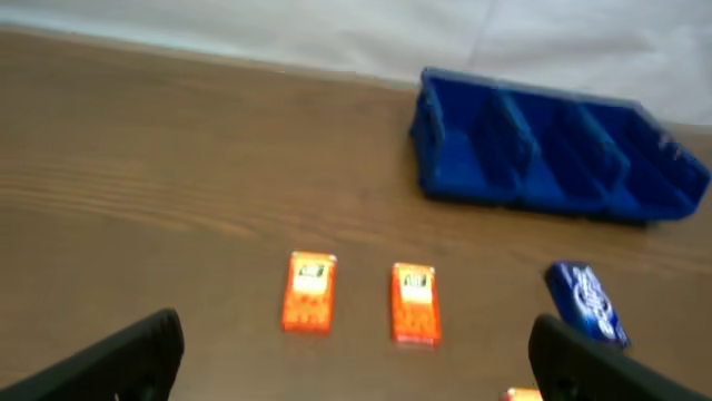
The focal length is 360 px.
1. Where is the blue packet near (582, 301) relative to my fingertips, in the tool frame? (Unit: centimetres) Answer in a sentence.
In the end effector's own frame, reaching the blue packet near (582, 301) takes a move of 19.0 centimetres to the right, 13.9 centimetres down and 17.8 centimetres forward.
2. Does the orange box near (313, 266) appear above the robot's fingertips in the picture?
Yes.
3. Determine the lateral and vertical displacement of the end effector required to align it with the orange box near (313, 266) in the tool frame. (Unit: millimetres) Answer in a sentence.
The sideways and vertical offset from the gripper's axis to the orange box near (313, 266) is 41 millimetres to the left and 111 millimetres down.
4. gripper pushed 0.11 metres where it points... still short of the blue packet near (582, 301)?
yes
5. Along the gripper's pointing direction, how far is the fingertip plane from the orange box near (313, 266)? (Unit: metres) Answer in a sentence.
The axial distance from the jaws to the orange box near (313, 266) is 0.175 metres.
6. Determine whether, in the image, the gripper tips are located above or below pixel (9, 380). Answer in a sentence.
The gripper tips appear above pixel (9, 380) in the image.
